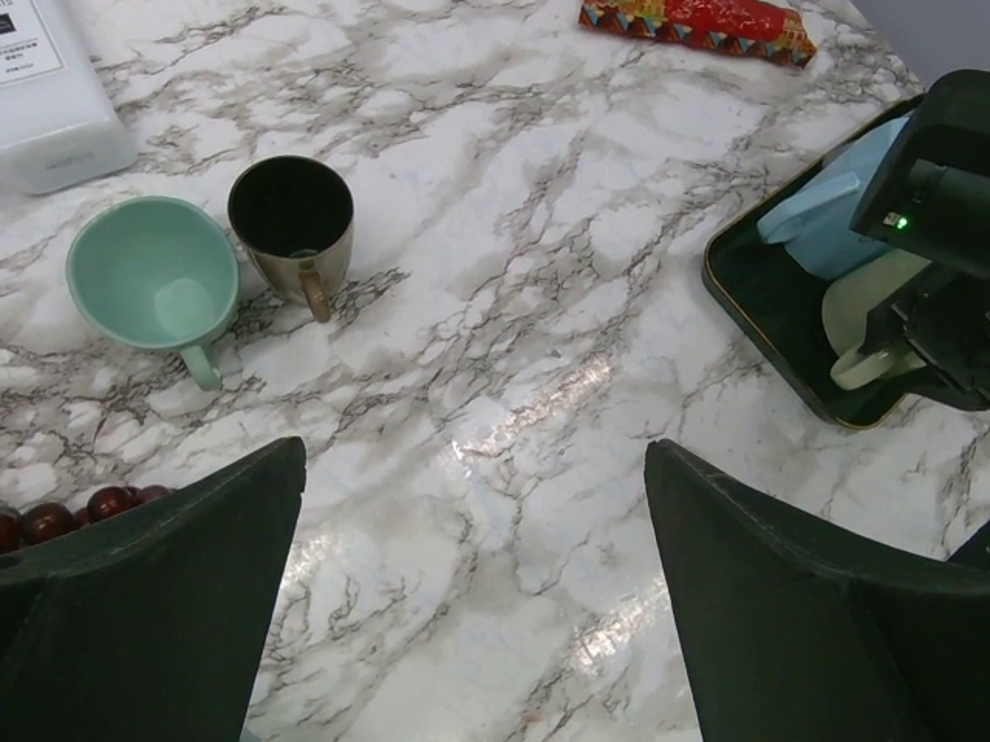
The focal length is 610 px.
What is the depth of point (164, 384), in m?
0.375
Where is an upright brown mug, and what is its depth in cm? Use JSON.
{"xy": [291, 224], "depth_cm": 38.5}
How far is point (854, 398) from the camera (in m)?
0.457
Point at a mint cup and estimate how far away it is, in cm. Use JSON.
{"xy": [155, 279], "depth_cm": 38.1}
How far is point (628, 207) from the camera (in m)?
0.481
